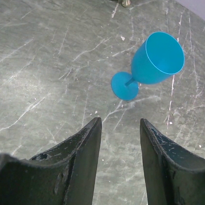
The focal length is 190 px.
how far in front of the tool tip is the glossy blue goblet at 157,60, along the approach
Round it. 23 cm
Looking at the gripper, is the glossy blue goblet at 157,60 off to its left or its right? right
